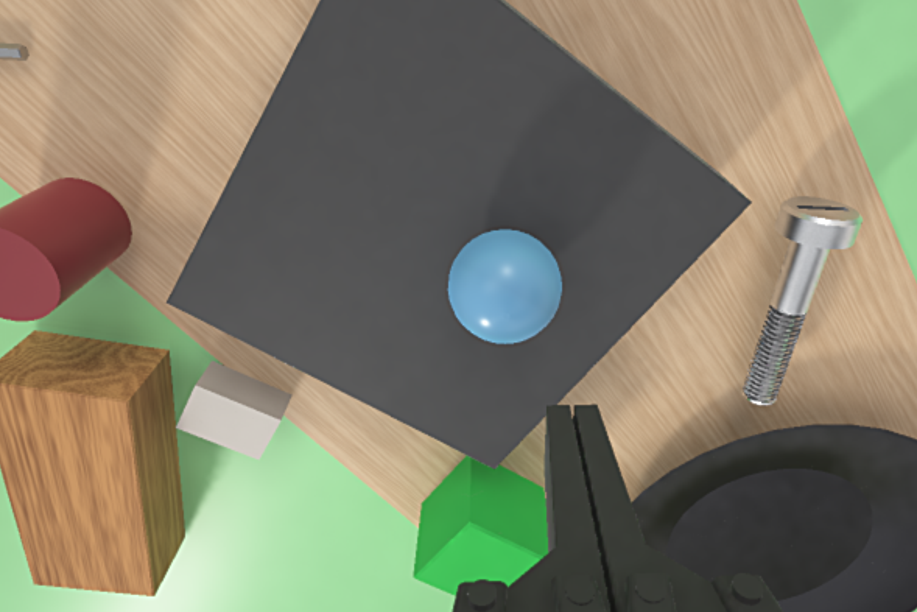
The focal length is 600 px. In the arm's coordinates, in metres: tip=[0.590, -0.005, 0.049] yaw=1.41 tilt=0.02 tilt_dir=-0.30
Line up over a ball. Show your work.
Ball: pixel (505, 287)
Where the gripper would land: (545, 302)
Error right in the image ≈ -0.013 m
Error up in the image ≈ 0.008 m
Image right, in the arm's axes = (cos(yaw), sin(yaw)) = (cos(1.41), sin(1.41)) = (0.160, 0.987)
Image up, in the arm's axes = (-sin(yaw), cos(yaw)) = (-0.987, 0.160)
Move = error right × image right + error up × image up = -0.013 × (0.160, 0.987) + 0.008 × (-0.987, 0.160) = (-0.010, -0.012) m
Goal = tip + move = (0.590, -0.005) + (-0.010, -0.012) = (0.580, -0.017) m
Distance to move = √((-0.010)² + (-0.012)²) = 0.016 m
Lined up already (within 0.02 m)? 0.016 < 0.02, so yes
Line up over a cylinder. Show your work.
Cylinder: pixel (56, 245)
Where the gripper would land: (545, 302)
Error right in the image ≈ -0.173 m
Error up in the image ≈ 0.010 m
Image right, in the arm's axes = (cos(yaw), sin(yaw)) = (cos(1.41), sin(1.41)) = (0.160, 0.987)
Image up, in the arm's axes = (-sin(yaw), cos(yaw)) = (-0.987, 0.160)
Move = error right × image right + error up × image up = -0.173 × (0.160, 0.987) + 0.010 × (-0.987, 0.160) = (-0.038, -0.169) m
Goal = tip + move = (0.590, -0.005) + (-0.038, -0.169) = (0.552, -0.174) m
Distance to move = √((-0.038)² + (-0.169)²) = 0.173 m
Lined up already (within 0.02 m)? 0.173 ≥ 0.02, so no
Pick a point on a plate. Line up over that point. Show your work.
Plate: pixel (818, 524)
Where the gripper would land: (545, 302)
Error right in the image ≈ 0.173 m
Error up in the image ≈ -0.193 m
Image right, in the arm's axes = (cos(yaw), sin(yaw)) = (cos(1.41), sin(1.41)) = (0.160, 0.987)
Image up, in the arm's axes = (-sin(yaw), cos(yaw)) = (-0.987, 0.160)
Move = error right × image right + error up × image up = 0.173 × (0.160, 0.987) + (-0.193) × (-0.987, 0.160) = (0.218, 0.140) m
Goal = tip + move = (0.590, -0.005) + (0.218, 0.140) = (0.808, 0.135) m
Distance to move = √(0.218² + 0.140²) = 0.259 m
Lined up already (within 0.02 m)? 0.259 ≥ 0.02, so no
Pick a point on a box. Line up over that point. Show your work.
Box: pixel (427, 168)
Where the gripper would land: (545, 302)
Error right in the image ≈ -0.039 m
Error up in the image ≈ 0.035 m
Image right, in the arm's axes = (cos(yaw), sin(yaw)) = (cos(1.41), sin(1.41)) = (0.160, 0.987)
Image up, in the arm's axes = (-sin(yaw), cos(yaw)) = (-0.987, 0.160)
Move = error right × image right + error up × image up = -0.039 × (0.160, 0.987) + 0.035 × (-0.987, 0.160) = (-0.041, -0.033) m
Goal = tip + move = (0.590, -0.005) + (-0.041, -0.033) = (0.549, -0.038) m
Distance to move = √((-0.041)² + (-0.033)²) = 0.053 m
Lined up already (within 0.02 m)? 0.053 ≥ 0.02, so no
